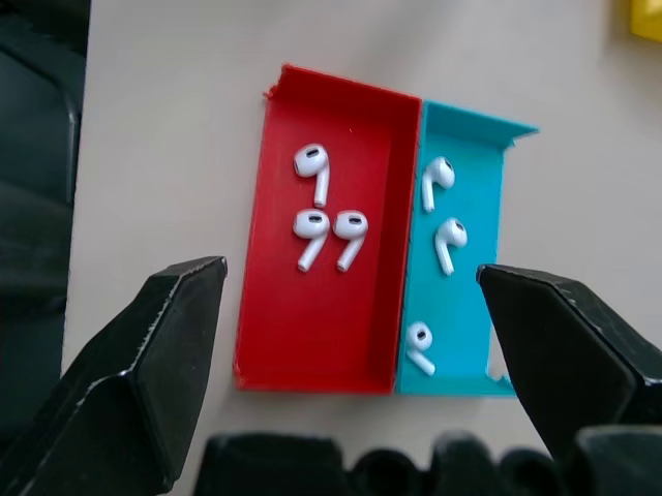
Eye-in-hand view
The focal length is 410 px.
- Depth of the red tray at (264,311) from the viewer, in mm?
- 205 mm
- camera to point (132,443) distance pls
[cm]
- 6.1 cm
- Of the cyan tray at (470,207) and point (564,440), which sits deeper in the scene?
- The cyan tray at (470,207)
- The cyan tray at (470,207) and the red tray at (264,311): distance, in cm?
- 13.3 cm
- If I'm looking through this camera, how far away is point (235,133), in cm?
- 20.9 cm
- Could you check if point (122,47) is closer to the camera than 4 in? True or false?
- False
